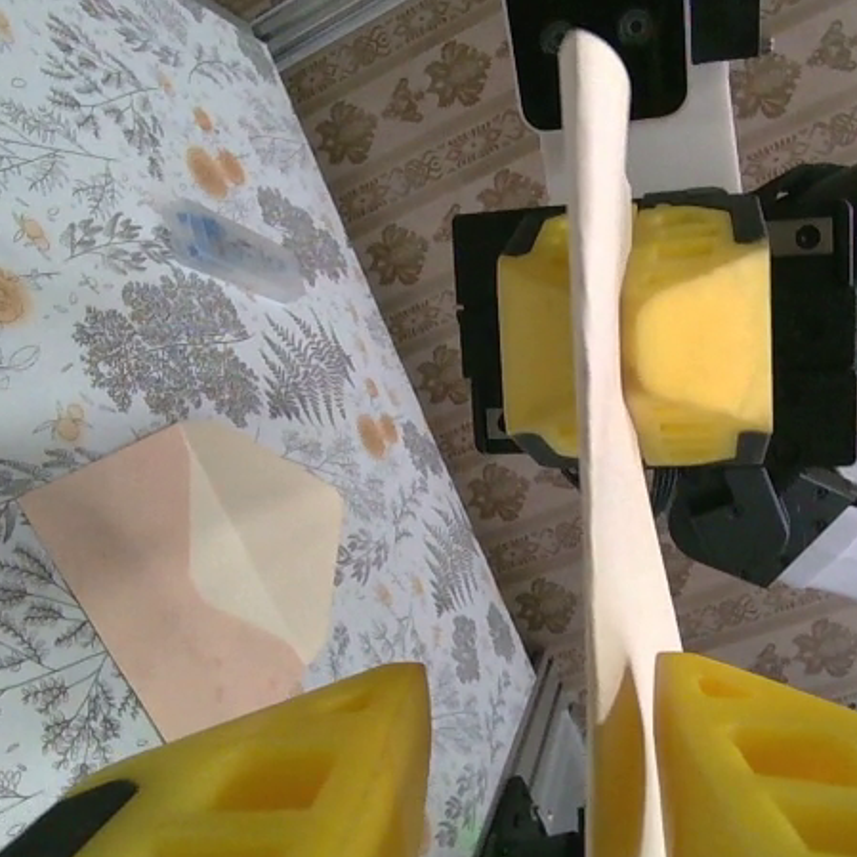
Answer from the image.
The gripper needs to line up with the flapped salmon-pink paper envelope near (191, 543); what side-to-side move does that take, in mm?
Measured sideways from the fingers, the position of the flapped salmon-pink paper envelope near (191, 543) is 177 millimetres left.
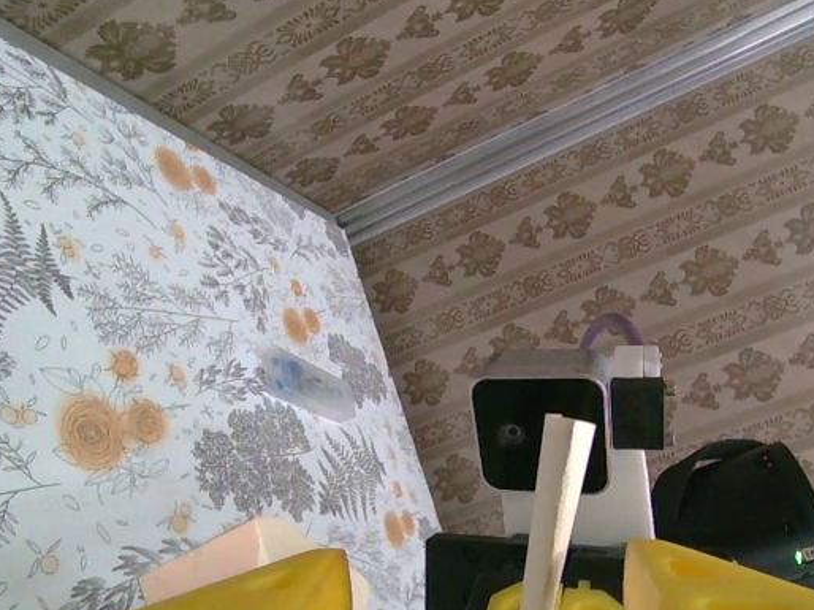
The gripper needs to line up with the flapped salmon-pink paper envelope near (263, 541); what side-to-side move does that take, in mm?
Measured sideways from the fingers, the position of the flapped salmon-pink paper envelope near (263, 541) is 156 millimetres left.
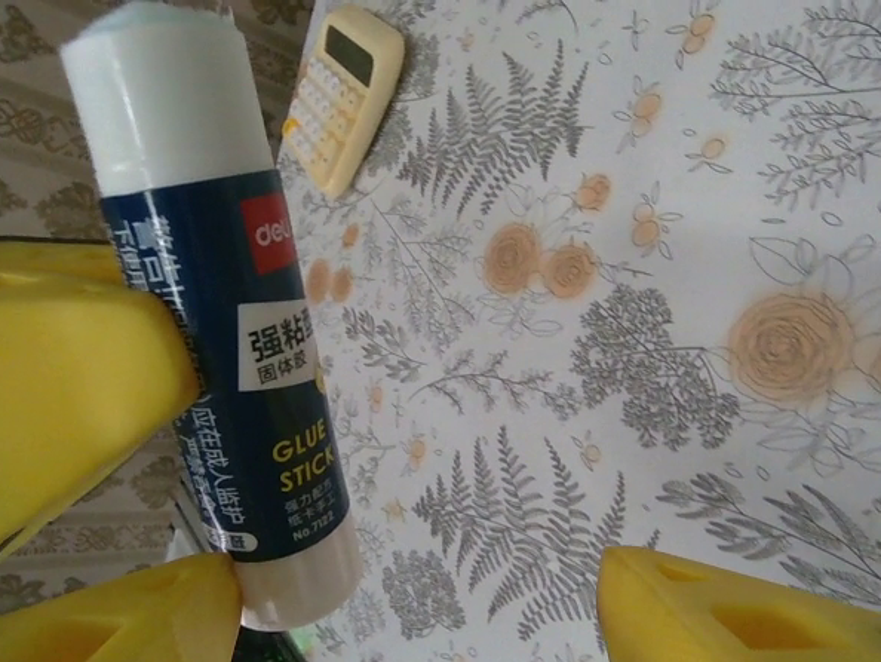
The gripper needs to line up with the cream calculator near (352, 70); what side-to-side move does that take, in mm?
Measured sideways from the fingers, the position of the cream calculator near (352, 70) is 43 millimetres left.
